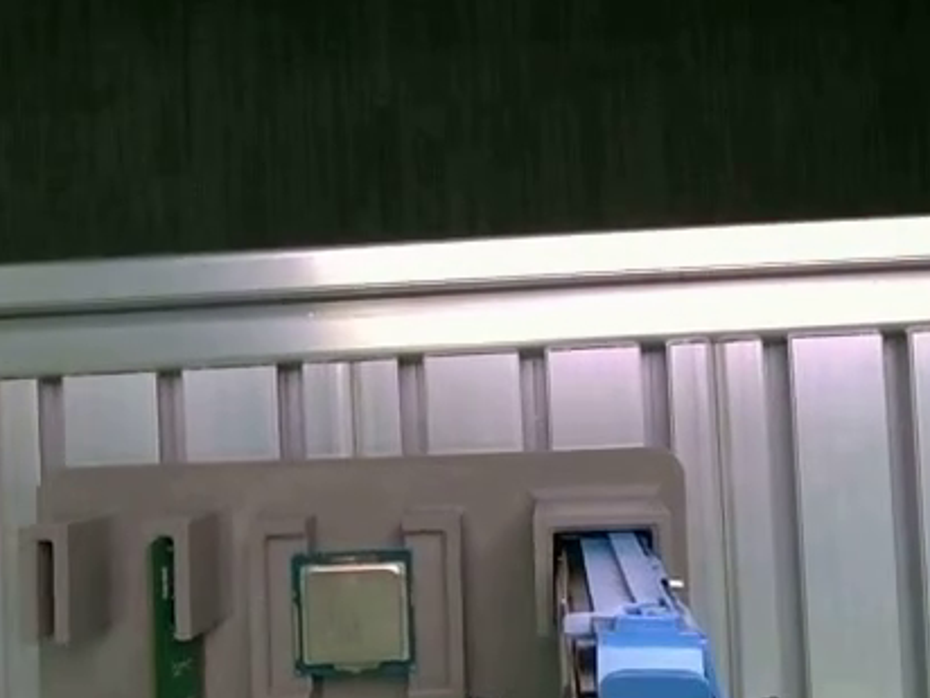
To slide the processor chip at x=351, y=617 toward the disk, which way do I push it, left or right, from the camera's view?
right
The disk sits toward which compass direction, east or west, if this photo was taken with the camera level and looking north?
east
